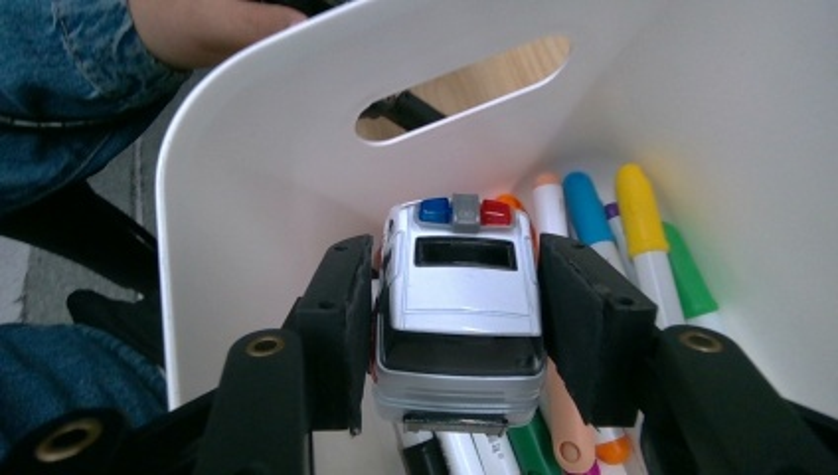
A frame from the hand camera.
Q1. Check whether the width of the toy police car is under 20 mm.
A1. nope

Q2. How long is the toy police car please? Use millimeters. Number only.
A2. 51

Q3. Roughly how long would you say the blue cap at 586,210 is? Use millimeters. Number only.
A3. 36

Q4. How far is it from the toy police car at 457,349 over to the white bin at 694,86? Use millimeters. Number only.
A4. 135

